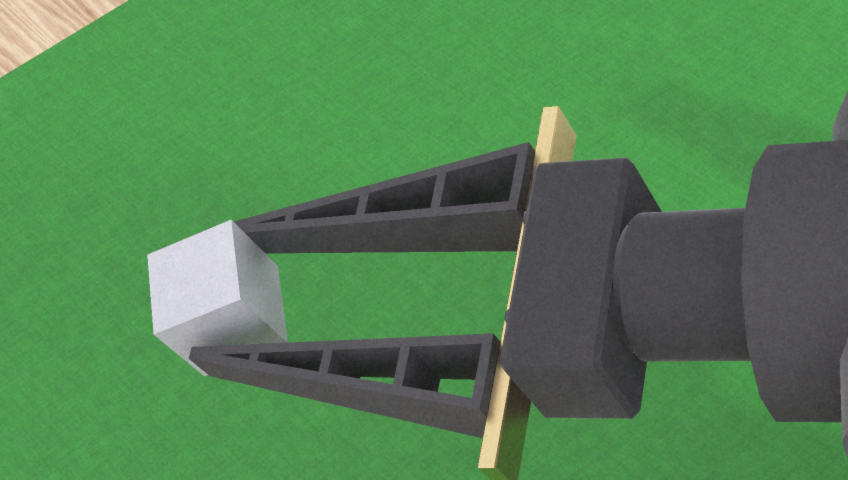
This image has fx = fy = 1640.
> From this vantage point, how far off is the cube at (215, 292) in mm?
540 mm from the camera.
> Let me know the depth of the point at (381, 40). Answer in mm.
It's 921 mm away.
> The point at (376, 459) or the point at (803, 347), farther from camera?
It's the point at (376, 459).
> Measure the straight-line distance from the point at (803, 347) to the cube at (215, 292). Answer in mm.
The distance is about 200 mm.
> Given 1000 mm, is the point at (367, 371) nearer the camera than that? (Y/N)
Y.
